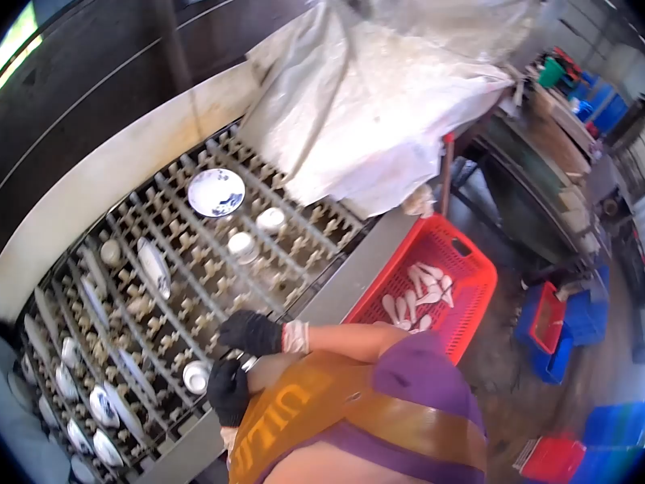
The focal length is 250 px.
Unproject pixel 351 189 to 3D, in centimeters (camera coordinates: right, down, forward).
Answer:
(7.2, -13.2, 61.0)

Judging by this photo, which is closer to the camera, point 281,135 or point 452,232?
point 281,135

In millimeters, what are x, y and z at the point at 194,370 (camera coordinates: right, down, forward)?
(-268, 270, 419)

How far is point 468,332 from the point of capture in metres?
0.643

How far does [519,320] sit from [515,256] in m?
0.587

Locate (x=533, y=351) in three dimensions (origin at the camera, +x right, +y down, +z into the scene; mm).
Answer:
(1687, 886, 1295)

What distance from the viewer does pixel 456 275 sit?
33.34 inches

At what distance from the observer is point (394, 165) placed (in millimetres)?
538

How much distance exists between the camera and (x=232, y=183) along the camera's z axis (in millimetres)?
639

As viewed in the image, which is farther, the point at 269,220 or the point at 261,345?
the point at 269,220

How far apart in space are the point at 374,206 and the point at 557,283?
220.1cm

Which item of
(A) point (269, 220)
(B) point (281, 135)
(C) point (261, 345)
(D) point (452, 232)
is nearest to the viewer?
(C) point (261, 345)

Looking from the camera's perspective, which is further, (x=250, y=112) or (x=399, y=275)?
(x=399, y=275)

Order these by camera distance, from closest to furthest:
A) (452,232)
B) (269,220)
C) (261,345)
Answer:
1. (261,345)
2. (269,220)
3. (452,232)

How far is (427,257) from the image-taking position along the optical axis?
2.879 feet

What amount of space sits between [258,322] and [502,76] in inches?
34.01

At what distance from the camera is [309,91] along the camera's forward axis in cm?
67.4

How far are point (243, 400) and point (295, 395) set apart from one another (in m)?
0.170

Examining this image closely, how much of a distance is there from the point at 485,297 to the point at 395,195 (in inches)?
18.73

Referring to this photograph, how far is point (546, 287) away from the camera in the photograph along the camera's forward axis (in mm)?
1420

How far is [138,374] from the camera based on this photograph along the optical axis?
345 mm

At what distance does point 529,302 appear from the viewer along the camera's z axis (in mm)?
1491

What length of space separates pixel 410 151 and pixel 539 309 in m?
1.925
